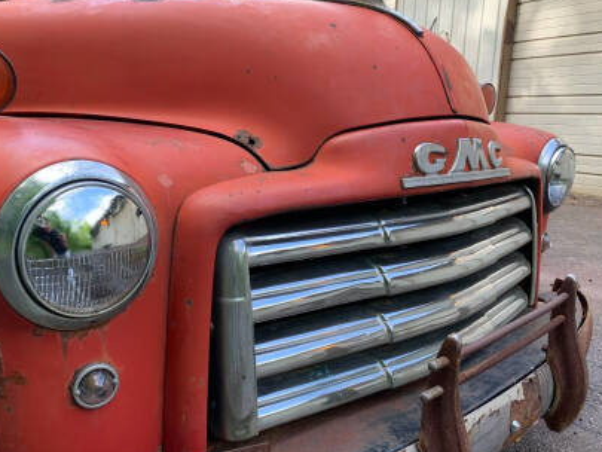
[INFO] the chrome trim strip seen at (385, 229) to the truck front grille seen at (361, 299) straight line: 0.5 feet
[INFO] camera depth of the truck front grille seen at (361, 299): 5.7 feet
